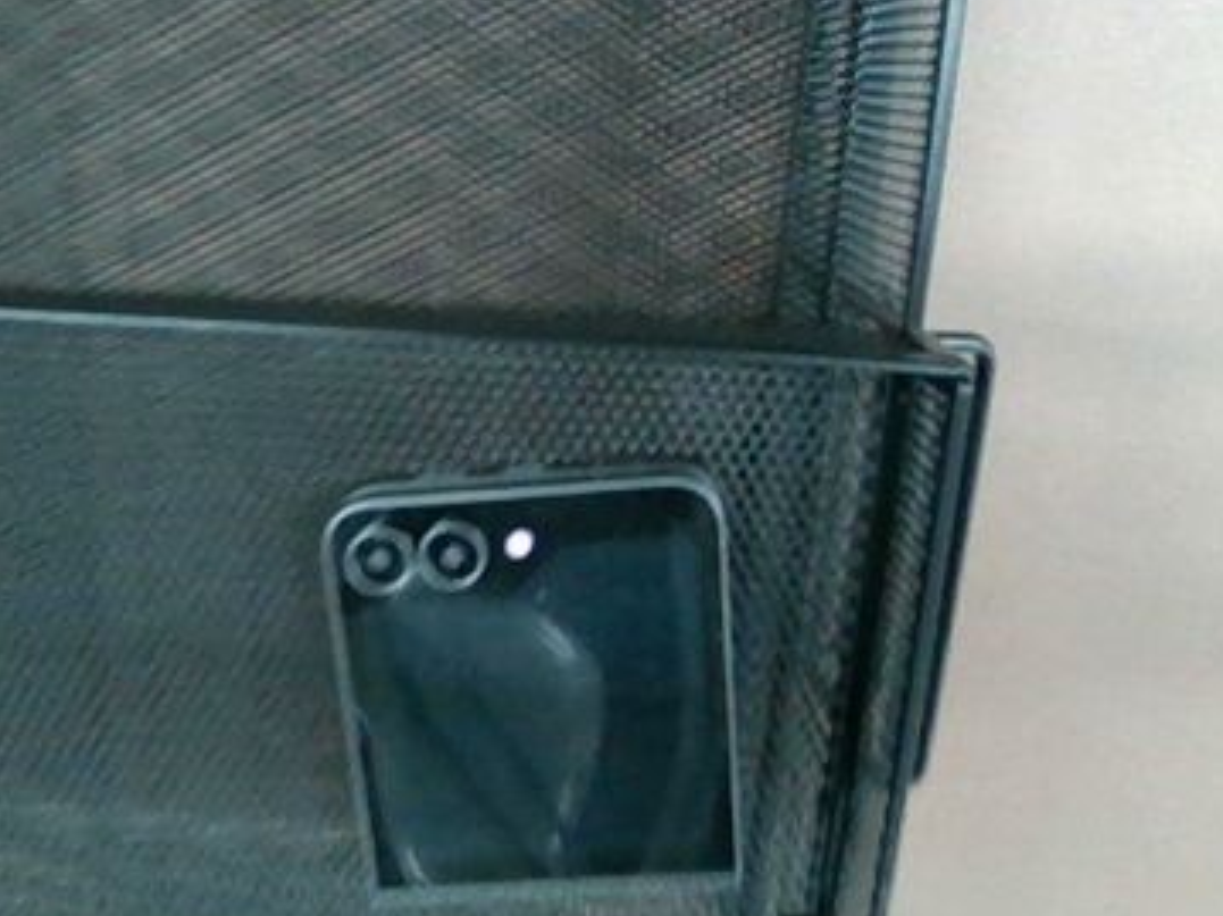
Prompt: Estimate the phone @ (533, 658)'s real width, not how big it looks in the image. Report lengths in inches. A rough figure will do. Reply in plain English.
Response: The phone @ (533, 658) is roughly 3 inches across.

